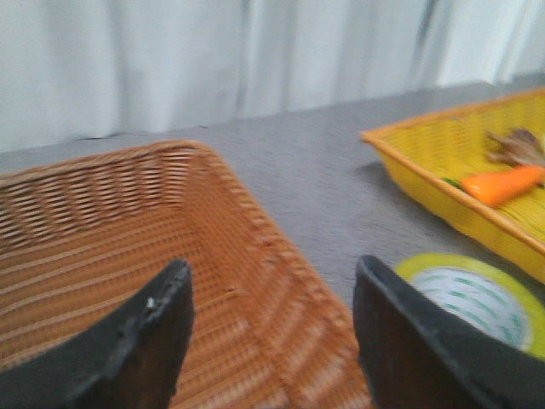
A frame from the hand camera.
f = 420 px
Suppose you trimmed away the right half of the picture. Would most of the tape @ (x=481, y=294) remain?
No.
If the gripper sweeps from the far right of the camera view to the far left, does it pass the tape @ (x=481, y=294) after or before passing its current position?
Before.
